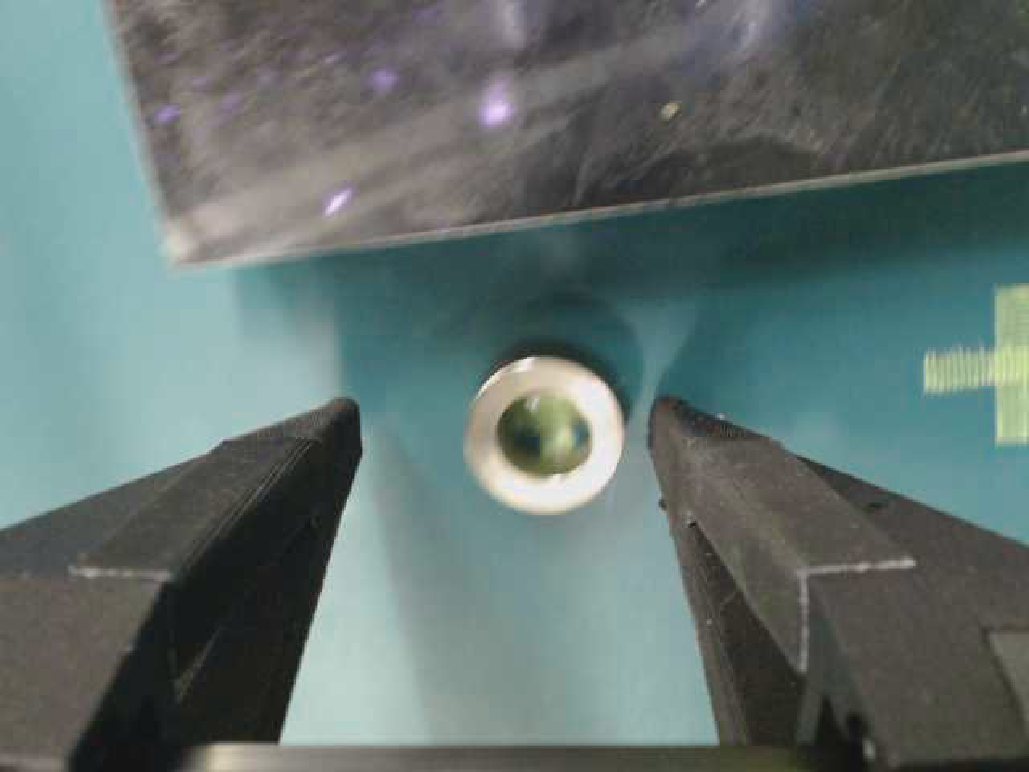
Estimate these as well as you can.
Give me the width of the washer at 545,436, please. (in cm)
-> 2.5 cm
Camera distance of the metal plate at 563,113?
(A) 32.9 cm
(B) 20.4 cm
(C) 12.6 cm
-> (C)
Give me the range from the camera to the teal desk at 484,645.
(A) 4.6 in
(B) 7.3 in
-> (B)
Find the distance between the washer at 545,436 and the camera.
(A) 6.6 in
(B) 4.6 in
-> (A)
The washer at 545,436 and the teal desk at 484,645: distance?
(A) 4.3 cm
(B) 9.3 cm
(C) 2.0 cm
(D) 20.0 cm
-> (A)
